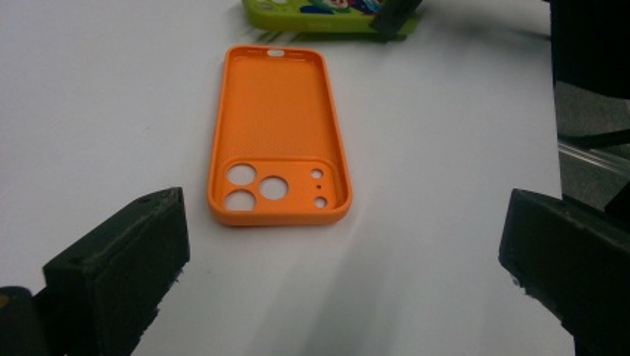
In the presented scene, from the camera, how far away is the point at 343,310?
0.487 ft

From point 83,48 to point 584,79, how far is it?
1.484 m

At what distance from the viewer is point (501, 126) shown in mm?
244

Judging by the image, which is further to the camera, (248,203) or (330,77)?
(330,77)

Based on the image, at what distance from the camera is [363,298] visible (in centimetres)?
15.3

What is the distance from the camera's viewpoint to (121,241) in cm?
6.2

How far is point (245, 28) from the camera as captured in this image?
280mm

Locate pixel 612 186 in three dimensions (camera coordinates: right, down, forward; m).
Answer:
(1.092, 0.029, 1.175)

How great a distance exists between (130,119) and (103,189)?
2.10 inches

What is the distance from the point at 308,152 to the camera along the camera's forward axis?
0.201m

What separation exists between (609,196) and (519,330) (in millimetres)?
1375

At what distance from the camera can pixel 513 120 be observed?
0.251 m

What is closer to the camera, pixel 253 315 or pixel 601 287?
pixel 601 287

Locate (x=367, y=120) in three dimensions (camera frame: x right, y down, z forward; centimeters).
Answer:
(3.7, -4.1, 22.8)

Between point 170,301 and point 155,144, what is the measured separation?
0.096 metres

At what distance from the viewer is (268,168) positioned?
18.8 cm

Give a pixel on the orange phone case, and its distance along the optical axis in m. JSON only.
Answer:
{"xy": [278, 134], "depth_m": 0.206}

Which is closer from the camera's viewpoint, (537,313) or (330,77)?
(537,313)
